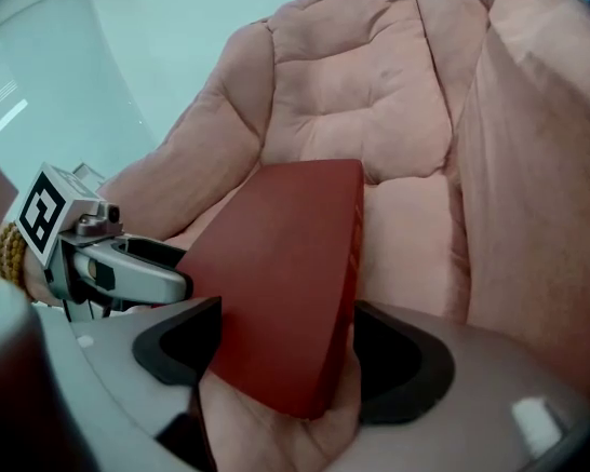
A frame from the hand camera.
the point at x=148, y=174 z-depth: 20 cm
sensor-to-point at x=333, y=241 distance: 11 cm
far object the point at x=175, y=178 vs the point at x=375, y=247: the point at x=175, y=178
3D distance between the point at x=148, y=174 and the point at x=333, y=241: 30 cm
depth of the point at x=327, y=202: 13 cm
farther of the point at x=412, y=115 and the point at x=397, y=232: the point at x=412, y=115
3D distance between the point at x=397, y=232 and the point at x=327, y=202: 7 cm
